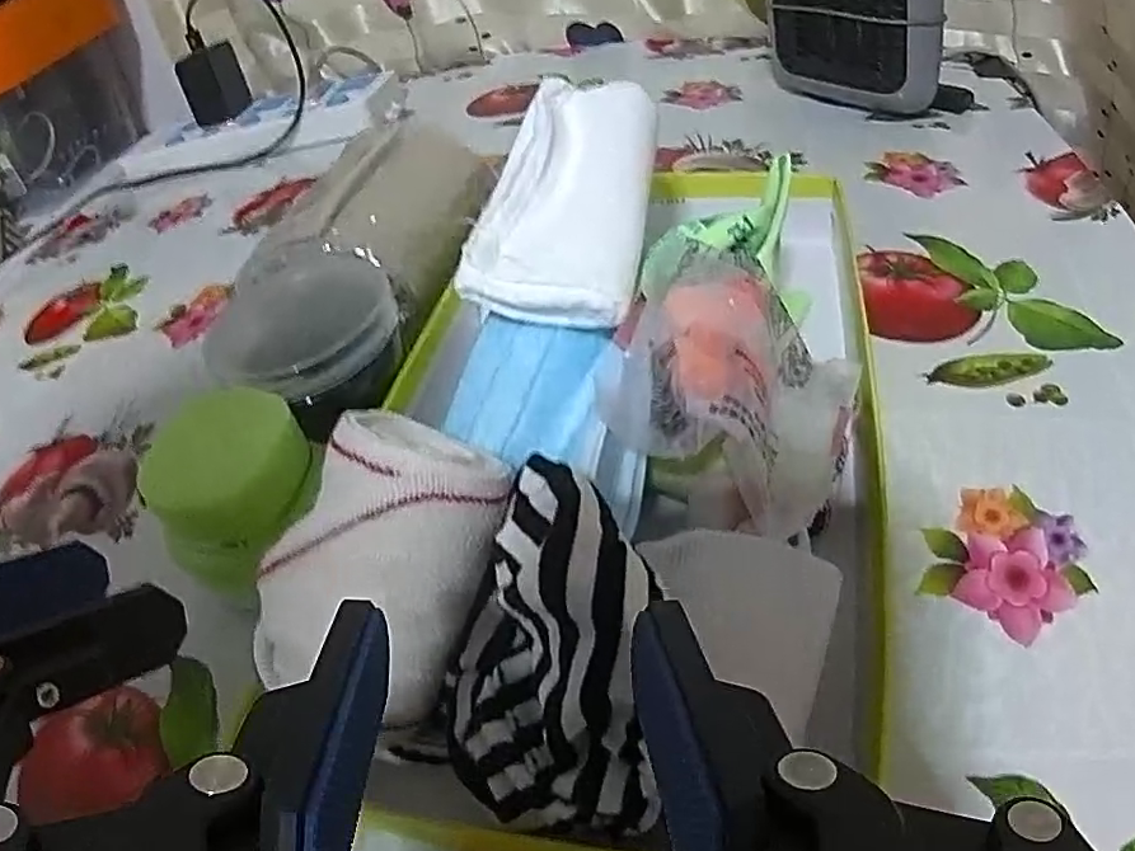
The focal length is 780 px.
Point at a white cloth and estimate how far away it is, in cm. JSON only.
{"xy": [553, 248], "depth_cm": 21.7}
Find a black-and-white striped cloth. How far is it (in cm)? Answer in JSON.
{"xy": [539, 700], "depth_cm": 14.9}
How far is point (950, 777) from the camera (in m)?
0.16
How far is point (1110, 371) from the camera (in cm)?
23.3
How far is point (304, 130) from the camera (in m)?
0.56
